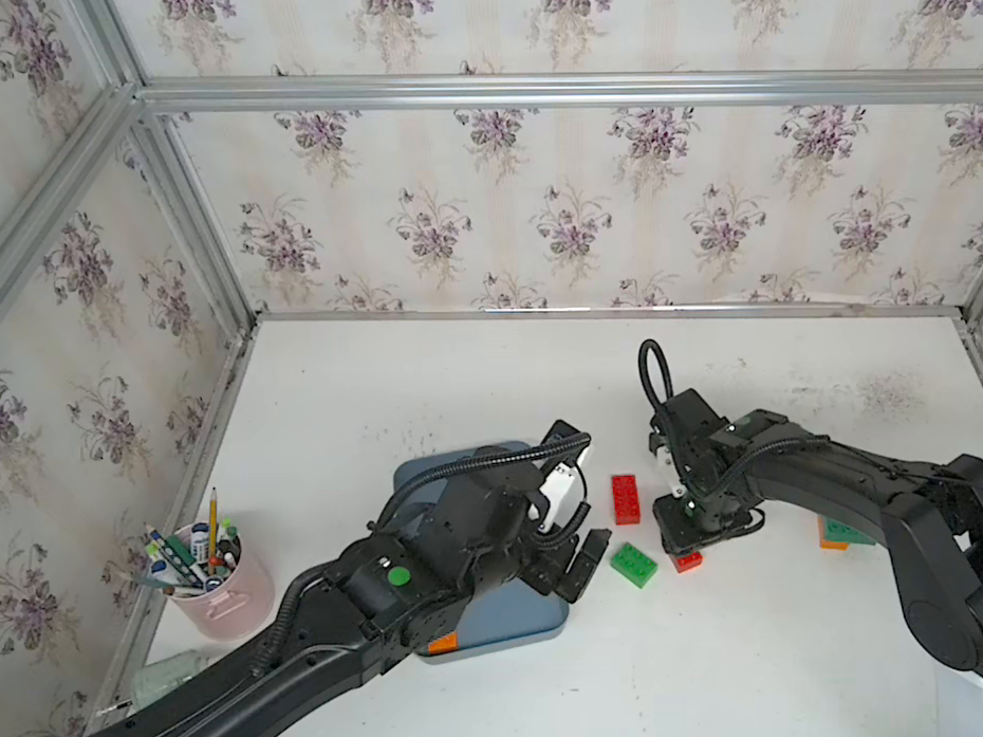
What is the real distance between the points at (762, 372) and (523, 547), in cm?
63.0
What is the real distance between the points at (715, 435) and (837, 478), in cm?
15.3
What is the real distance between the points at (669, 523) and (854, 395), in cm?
42.4
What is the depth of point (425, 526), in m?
0.58
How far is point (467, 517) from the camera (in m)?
0.56
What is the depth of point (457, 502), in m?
0.56
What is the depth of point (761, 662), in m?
0.89
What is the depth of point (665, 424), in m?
0.81
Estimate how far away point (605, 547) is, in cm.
67.9
